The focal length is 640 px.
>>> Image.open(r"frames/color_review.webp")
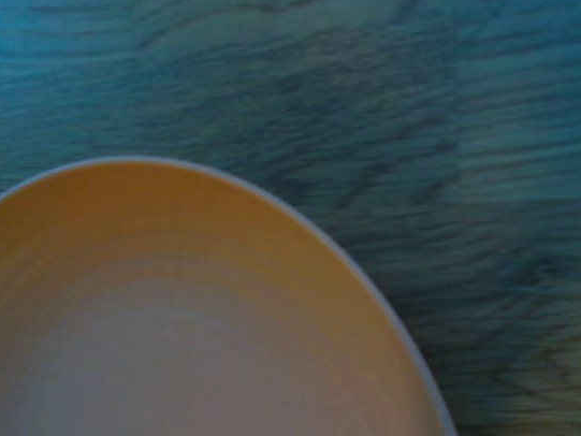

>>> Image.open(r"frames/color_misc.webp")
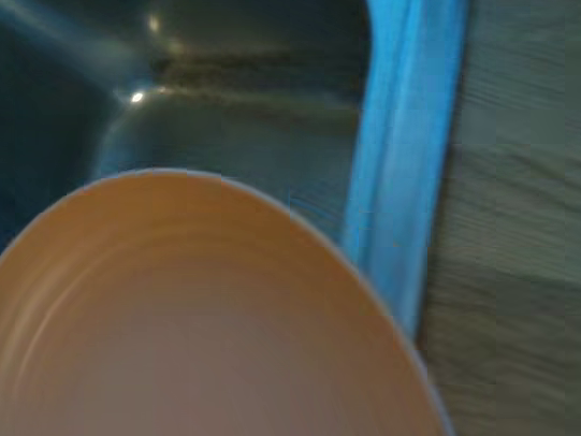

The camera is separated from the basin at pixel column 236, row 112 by 578 millimeters.
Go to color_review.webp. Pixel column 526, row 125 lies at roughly 173 millimeters from the camera.
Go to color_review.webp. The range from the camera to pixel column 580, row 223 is 166 millimeters.
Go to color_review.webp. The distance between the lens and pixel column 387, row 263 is 185 millimeters.
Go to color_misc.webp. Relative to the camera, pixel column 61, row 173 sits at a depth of 621 millimeters.
